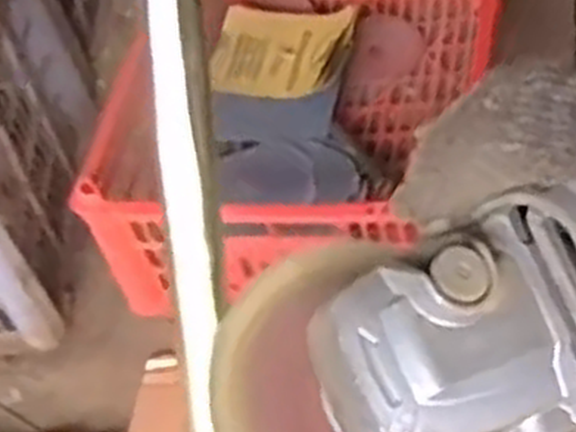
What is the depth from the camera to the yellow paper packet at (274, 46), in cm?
107.8
